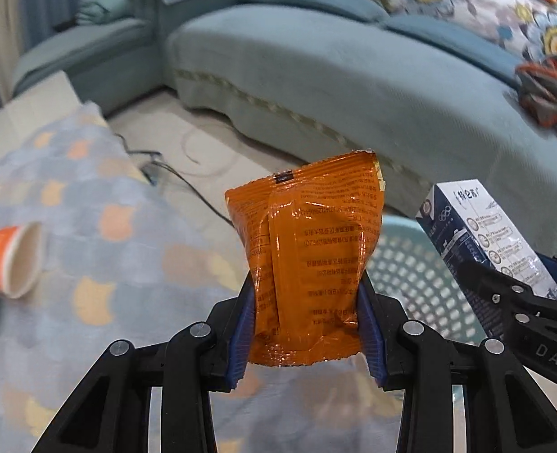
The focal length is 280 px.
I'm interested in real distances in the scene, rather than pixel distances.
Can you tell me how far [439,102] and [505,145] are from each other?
174 mm

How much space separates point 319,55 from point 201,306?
25.10 inches

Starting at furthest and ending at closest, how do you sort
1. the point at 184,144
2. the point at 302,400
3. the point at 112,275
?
the point at 184,144, the point at 112,275, the point at 302,400

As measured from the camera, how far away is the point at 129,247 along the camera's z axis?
0.25 meters

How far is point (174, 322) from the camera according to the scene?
0.677 ft

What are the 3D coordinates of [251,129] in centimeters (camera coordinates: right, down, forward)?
(-10.0, -33.5, 92.4)

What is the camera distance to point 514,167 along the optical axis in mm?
423

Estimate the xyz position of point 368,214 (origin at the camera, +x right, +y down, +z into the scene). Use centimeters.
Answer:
(3.6, -0.4, 10.6)

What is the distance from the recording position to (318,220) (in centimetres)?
10.4

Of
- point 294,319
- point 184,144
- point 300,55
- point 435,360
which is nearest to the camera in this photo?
point 435,360

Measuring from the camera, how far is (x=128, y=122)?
3.558ft

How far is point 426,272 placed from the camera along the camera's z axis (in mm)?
394

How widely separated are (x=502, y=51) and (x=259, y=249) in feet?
3.41

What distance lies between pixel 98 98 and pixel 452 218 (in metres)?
1.37

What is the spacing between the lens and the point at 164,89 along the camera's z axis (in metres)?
1.27

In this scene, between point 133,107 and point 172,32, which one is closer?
point 172,32

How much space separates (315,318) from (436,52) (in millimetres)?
861

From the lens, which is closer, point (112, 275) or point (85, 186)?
point (112, 275)

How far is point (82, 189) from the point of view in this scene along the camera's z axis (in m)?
0.29

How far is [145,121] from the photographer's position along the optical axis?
3.562ft

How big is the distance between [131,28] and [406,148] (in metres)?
1.22

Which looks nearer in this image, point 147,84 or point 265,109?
point 265,109

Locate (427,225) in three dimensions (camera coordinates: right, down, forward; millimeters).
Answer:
(106, 0, 180)
